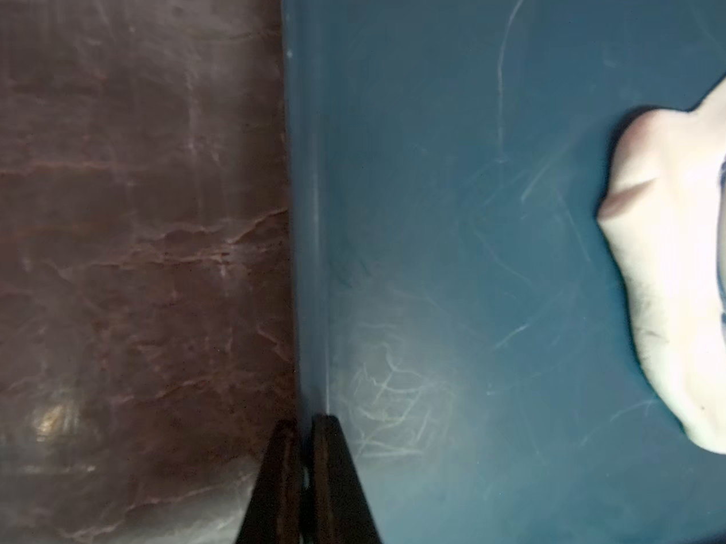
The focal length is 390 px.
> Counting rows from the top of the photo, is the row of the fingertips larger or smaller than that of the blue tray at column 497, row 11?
larger
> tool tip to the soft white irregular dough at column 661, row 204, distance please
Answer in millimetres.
110 mm
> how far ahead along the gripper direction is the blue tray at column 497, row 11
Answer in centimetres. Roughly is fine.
4 cm
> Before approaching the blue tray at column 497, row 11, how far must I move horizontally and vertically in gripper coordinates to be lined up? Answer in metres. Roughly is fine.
right by 0.05 m and up by 0.09 m
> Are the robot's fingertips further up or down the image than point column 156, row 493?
up
